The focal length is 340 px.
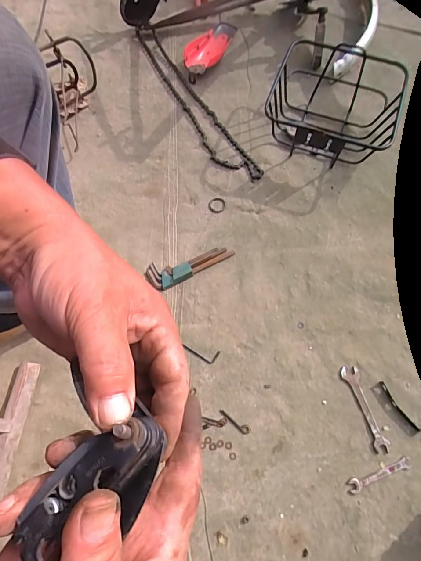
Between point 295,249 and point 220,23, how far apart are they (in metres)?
0.599

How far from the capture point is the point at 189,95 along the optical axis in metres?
0.807

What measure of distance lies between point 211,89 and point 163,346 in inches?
30.75

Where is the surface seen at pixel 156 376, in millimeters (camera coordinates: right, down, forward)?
(-33, 58, 204)

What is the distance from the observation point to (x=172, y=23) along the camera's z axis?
0.814 m

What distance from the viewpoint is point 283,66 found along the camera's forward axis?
700 mm

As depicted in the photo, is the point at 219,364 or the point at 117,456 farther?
the point at 219,364

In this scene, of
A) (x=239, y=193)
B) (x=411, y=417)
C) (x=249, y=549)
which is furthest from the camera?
(x=239, y=193)

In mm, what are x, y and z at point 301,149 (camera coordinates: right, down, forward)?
(202, -293, 751)

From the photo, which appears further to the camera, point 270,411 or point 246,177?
point 246,177

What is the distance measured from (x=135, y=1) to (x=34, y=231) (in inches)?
35.37

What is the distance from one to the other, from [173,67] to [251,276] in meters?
0.557

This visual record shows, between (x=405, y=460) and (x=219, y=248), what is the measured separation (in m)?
0.502

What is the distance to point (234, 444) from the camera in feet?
1.932

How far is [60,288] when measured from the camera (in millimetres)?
176

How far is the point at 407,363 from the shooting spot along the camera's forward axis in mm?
622

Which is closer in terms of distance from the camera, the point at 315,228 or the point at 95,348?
the point at 95,348

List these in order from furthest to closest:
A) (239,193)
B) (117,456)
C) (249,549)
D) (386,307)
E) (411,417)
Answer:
1. (239,193)
2. (386,307)
3. (411,417)
4. (249,549)
5. (117,456)

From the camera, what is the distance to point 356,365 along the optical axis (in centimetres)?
62.8

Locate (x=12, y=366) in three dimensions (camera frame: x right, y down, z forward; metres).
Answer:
(-0.371, 0.161, 0.631)

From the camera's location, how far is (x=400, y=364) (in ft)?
2.043

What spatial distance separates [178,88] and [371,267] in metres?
0.613

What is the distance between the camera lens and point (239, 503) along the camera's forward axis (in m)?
0.561
